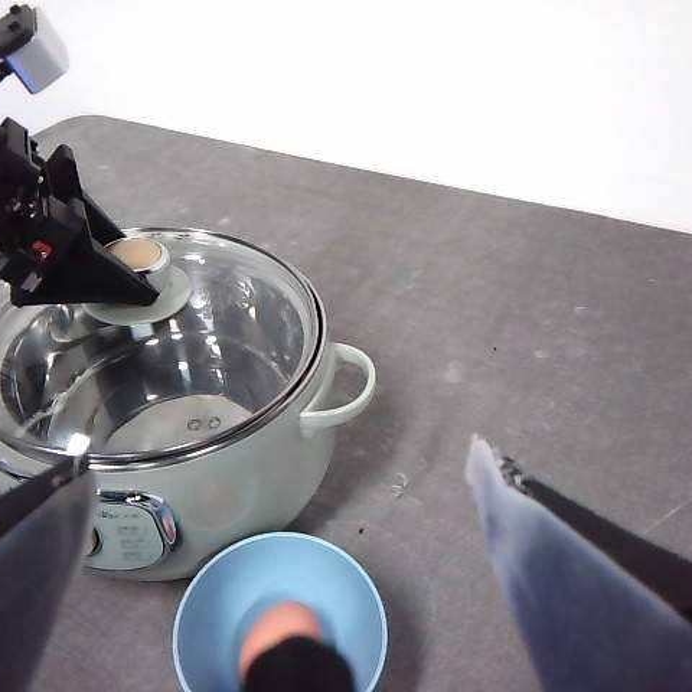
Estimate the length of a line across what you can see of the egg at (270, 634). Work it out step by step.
Real size ≈ 4.9 cm
Opposite edges: (239, 653), (313, 611)
Size in the image = √((313 − 239)² + (653 − 611)²) = 85 px
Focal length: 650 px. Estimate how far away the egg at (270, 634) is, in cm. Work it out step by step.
Depth = focal length × real size ÷ size in the image = 650 × 4.9 ÷ 85 = 37.5 cm
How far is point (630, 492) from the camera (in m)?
0.482
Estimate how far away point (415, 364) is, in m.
0.598
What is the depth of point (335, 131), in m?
0.874
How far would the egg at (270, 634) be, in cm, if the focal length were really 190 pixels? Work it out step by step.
Depth = focal length × real size ÷ size in the image = 190 × 4.9 ÷ 85 = 11.0 cm
